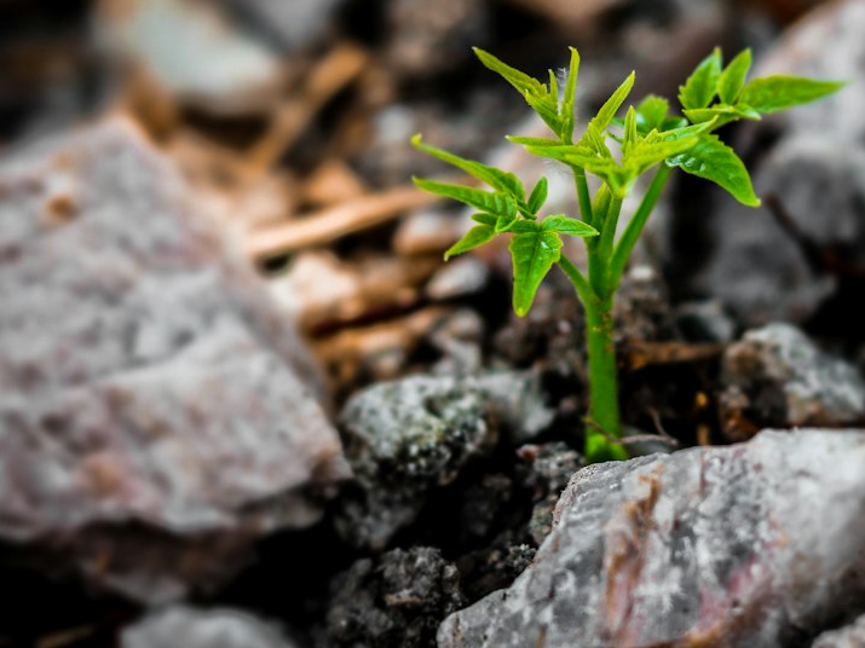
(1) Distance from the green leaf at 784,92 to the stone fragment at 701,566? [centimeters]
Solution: 5.1 centimeters
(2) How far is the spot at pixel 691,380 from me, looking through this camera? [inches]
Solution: 9.4 inches
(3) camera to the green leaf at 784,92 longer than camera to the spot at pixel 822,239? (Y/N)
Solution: N
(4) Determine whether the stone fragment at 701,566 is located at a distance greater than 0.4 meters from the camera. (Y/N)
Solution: N
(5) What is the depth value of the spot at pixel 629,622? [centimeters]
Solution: 21.0 centimeters
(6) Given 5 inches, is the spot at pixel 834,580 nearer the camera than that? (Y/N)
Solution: N
